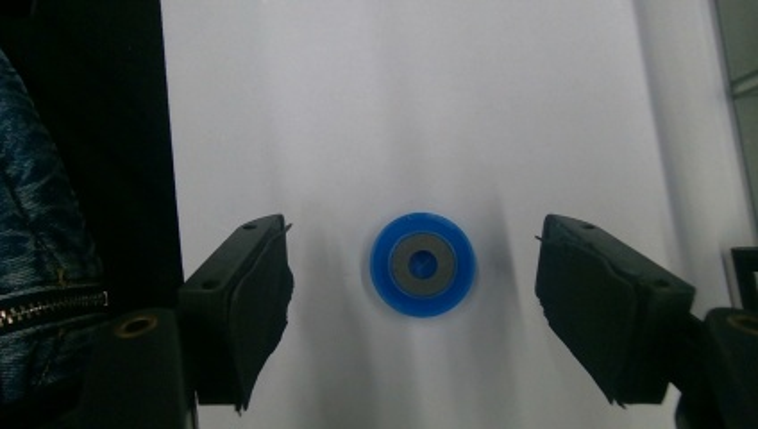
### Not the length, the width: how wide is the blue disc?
The blue disc is approximately 29 millimeters in width.

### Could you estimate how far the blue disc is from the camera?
The range from the camera to the blue disc is 111 millimeters.

